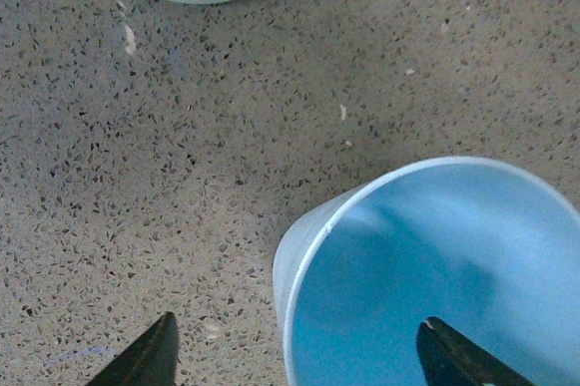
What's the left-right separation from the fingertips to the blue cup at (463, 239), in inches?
Right: 2.2 inches.
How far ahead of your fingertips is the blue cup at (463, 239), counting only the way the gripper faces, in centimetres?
3.3 centimetres.
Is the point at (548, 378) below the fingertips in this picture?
Yes.
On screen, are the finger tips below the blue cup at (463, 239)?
Yes.
